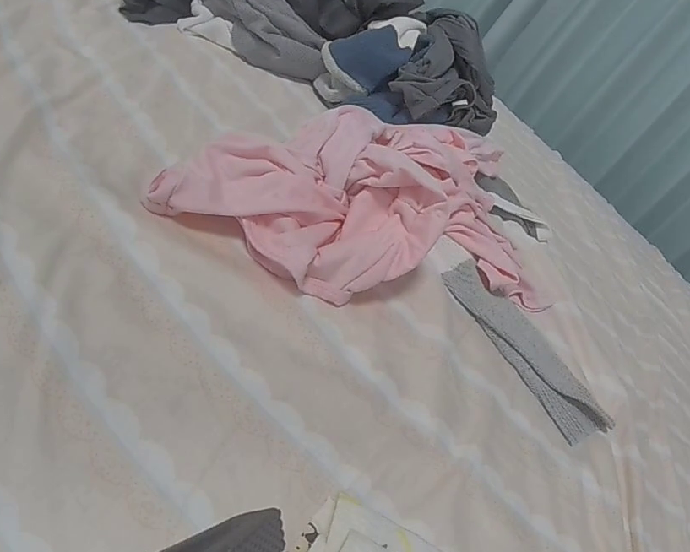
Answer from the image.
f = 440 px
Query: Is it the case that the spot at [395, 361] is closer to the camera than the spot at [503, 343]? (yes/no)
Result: Yes.
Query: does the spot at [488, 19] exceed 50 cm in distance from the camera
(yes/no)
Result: Yes.
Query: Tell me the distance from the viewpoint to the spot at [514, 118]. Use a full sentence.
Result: The range from the camera to the spot at [514, 118] is 112 cm.
